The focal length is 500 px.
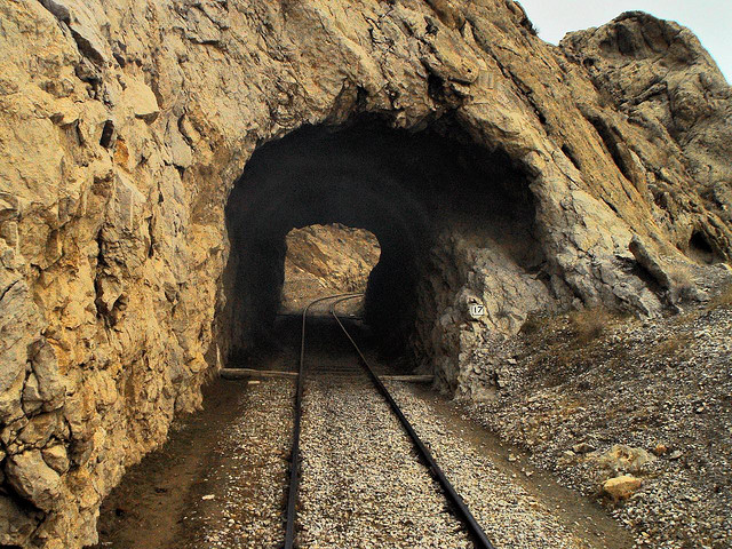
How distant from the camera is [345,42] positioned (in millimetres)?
14430

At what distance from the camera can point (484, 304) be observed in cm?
1473

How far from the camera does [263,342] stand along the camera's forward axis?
20906mm

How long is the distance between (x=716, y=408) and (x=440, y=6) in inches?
579

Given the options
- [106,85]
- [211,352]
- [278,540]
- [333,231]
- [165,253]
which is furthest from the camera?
[333,231]

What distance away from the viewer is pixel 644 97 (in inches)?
1056

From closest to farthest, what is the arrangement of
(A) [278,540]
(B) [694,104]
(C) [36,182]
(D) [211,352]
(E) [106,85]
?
(C) [36,182] → (A) [278,540] → (E) [106,85] → (D) [211,352] → (B) [694,104]

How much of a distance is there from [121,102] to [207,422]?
6306 mm

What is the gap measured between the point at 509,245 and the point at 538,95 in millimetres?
5998

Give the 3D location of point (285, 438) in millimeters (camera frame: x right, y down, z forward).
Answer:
(-1538, 3131, 9562)

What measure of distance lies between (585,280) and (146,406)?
1152 cm

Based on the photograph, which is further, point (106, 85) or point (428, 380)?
point (428, 380)

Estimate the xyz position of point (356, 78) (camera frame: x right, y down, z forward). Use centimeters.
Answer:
(-28, -567, 1448)

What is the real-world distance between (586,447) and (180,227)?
28.4ft

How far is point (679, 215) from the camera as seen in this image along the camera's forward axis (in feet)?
66.4

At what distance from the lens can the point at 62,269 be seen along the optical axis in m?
5.72

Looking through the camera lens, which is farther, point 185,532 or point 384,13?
point 384,13

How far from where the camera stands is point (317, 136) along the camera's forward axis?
16.3 meters

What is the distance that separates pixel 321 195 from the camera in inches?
904

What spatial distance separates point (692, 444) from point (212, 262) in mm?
10245

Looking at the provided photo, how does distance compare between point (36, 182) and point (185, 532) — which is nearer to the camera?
point (36, 182)

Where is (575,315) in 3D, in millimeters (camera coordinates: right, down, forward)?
(5656, 1094, 13508)

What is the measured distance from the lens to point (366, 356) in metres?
20.1
